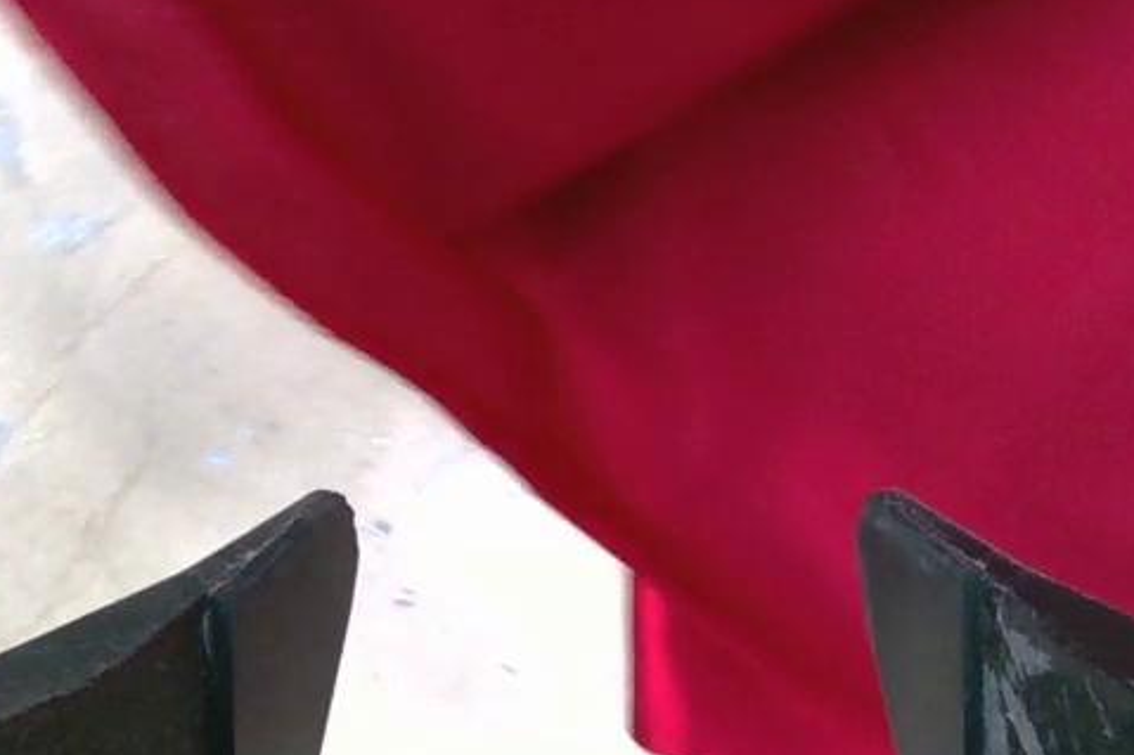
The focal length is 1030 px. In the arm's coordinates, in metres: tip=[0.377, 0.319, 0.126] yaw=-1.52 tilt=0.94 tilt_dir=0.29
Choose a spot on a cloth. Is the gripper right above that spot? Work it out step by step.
Cloth: at (990, 164)
Spot straight below the gripper: (746, 469)
Offset right in the picture ≈ 0.057 m
Offset up in the picture ≈ 0.070 m
Picture right, in the arm's axes = (cos(yaw), sin(yaw)) = (cos(-1.52), sin(-1.52)) = (0.051, -0.999)
Picture up, in the arm's axes = (-sin(yaw), cos(yaw)) = (0.999, 0.051)
Move = offset right · picture right + offset up · picture up = 0.057 · (0.051, -0.999) + 0.070 · (0.999, 0.051) = (0.073, -0.053) m
Goal = tip + move = (0.377, 0.319) + (0.073, -0.053) = (0.450, 0.266) m
Length of the move = √(0.073² + (-0.053)²) = 0.090 m
Lined up (within 0.02 m)? 0.090 ≥ 0.02, so no
